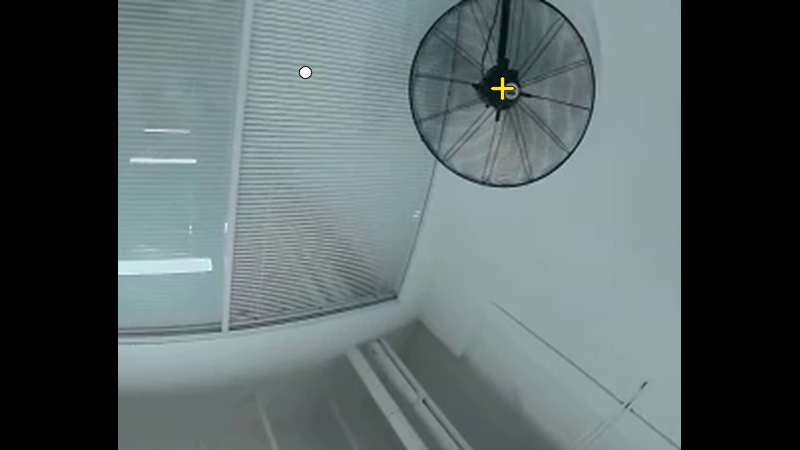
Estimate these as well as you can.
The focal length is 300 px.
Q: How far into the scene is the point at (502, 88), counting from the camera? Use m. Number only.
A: 1.19
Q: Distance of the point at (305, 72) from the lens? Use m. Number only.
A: 1.01
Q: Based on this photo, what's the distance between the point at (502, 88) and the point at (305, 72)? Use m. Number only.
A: 0.79
